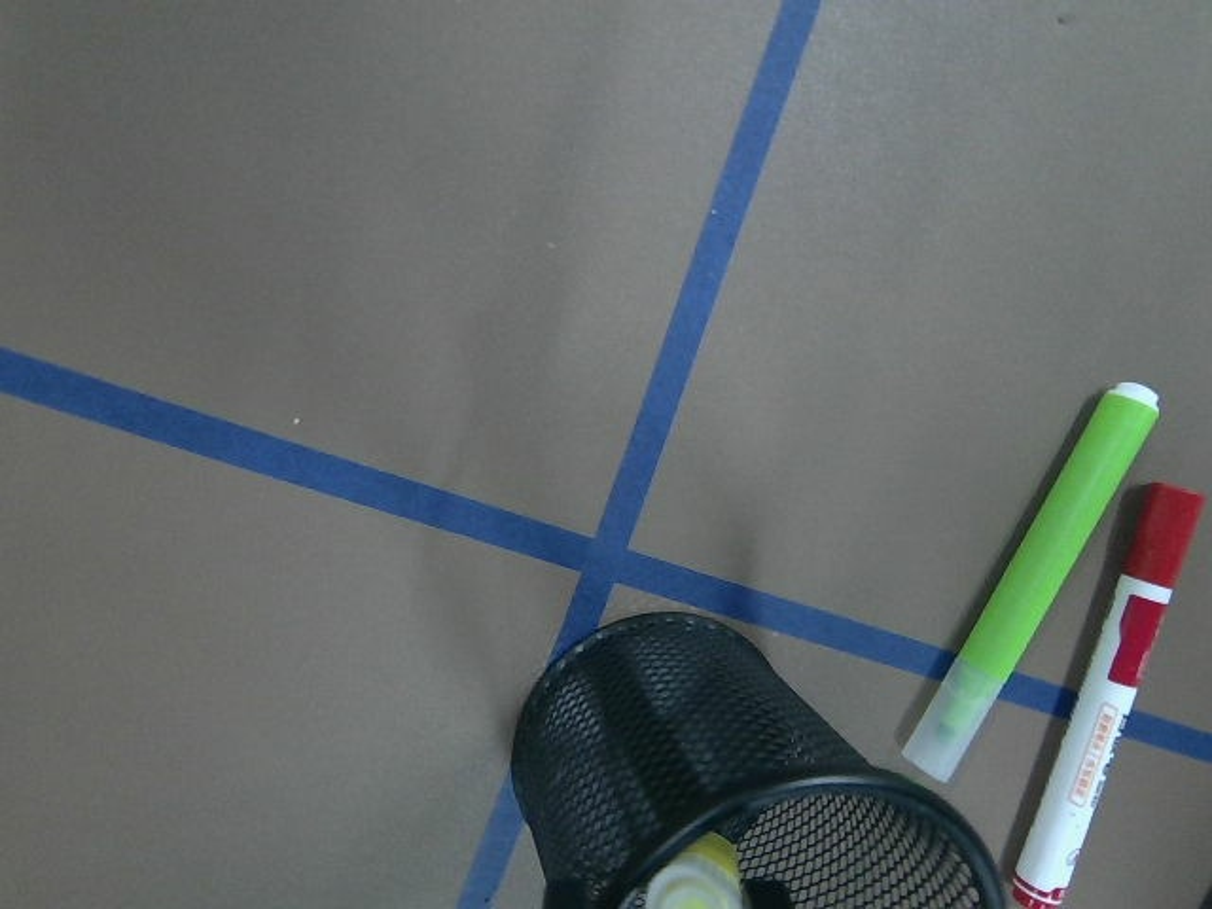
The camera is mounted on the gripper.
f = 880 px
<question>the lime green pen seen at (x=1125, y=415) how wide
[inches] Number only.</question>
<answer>0.6</answer>
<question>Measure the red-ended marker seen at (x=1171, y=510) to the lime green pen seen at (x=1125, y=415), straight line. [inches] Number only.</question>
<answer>1.4</answer>
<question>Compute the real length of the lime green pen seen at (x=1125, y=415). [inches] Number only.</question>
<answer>5.3</answer>
